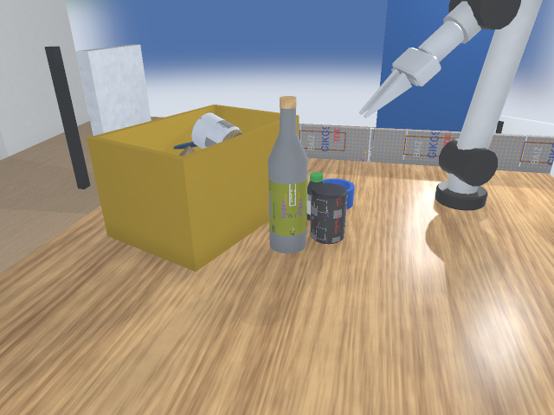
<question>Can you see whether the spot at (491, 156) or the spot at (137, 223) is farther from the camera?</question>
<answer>the spot at (491, 156)</answer>
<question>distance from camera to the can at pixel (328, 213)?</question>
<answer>817mm</answer>
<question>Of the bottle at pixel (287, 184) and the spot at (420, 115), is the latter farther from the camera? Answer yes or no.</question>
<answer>yes</answer>
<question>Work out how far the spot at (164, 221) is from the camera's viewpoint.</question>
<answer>759mm</answer>
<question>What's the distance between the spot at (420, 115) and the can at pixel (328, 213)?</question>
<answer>1556mm</answer>
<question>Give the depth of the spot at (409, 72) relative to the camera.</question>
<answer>829mm</answer>
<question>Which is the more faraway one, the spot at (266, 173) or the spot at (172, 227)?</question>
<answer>the spot at (266, 173)</answer>
